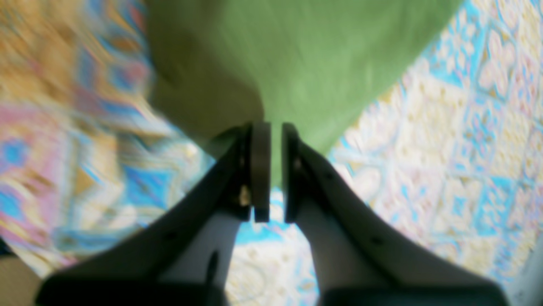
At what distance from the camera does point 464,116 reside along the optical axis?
10.15 inches

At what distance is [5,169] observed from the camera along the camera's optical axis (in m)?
0.126

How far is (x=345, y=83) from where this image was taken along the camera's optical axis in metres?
0.183

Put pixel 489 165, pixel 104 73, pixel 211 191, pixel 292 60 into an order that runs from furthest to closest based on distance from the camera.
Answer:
pixel 489 165
pixel 292 60
pixel 104 73
pixel 211 191

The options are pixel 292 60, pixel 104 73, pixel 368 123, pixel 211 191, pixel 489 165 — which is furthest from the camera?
pixel 489 165

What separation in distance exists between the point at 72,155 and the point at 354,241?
0.160 m

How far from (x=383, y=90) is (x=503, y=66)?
0.180m

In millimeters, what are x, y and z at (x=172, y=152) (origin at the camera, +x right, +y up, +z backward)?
(-67, 1, -156)

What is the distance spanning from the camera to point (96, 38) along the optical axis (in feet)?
0.422

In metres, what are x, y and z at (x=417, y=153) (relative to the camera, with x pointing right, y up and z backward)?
(0.153, 0.000, -0.243)

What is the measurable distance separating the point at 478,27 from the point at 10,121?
38.7 centimetres

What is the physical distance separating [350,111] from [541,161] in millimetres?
382

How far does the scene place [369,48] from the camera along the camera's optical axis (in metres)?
0.185

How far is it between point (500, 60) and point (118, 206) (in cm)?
40.0

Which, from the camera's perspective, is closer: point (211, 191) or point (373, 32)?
point (211, 191)

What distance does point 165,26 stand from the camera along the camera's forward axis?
13.8cm

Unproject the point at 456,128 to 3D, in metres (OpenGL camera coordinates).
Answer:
(0.207, 0.028, -0.257)

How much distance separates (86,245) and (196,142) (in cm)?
9.6

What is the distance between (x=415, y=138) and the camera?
9.34 inches

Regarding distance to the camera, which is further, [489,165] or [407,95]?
[489,165]

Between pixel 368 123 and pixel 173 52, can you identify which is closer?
pixel 173 52

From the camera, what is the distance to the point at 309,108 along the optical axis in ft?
0.585

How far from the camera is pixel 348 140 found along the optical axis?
207mm
